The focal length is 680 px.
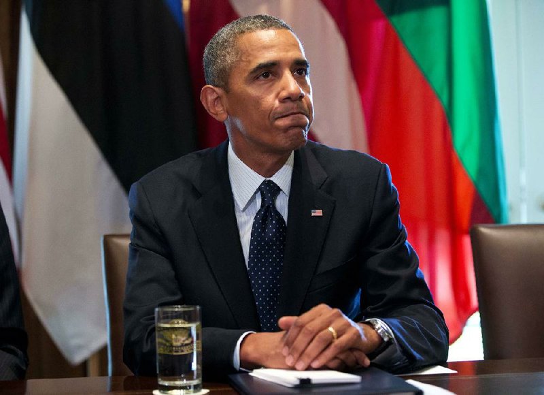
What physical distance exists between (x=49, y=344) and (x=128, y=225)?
28.6 inches

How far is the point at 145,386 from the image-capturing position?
1519 millimetres

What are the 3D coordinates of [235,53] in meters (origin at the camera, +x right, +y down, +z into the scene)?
(-0.12, -0.47, 2.25)

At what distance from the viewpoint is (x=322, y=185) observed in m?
2.22

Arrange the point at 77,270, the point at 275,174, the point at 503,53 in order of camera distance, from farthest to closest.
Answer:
1. the point at 503,53
2. the point at 77,270
3. the point at 275,174

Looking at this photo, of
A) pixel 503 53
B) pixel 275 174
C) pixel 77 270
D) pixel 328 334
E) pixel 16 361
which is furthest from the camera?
pixel 503 53

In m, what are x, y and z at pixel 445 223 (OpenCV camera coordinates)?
(0.93, 0.14, 3.65)

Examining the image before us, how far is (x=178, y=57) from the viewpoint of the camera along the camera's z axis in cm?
349

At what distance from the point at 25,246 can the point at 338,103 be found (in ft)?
5.81

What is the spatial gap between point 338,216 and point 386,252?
0.19 m

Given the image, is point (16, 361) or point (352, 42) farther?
point (352, 42)

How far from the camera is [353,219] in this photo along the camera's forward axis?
2.13m

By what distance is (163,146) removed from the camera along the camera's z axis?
3.48 m

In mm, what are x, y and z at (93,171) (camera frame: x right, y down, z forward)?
(-905, -133, 3447)

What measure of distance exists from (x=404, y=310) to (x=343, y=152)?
633 millimetres

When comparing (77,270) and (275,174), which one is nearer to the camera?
(275,174)

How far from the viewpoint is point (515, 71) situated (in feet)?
13.6

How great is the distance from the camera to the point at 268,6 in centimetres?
362

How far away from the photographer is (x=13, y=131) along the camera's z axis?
349cm

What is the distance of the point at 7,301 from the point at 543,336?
1.70m

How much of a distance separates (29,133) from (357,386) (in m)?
2.58

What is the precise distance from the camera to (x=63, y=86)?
11.2 ft

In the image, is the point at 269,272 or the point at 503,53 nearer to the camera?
the point at 269,272
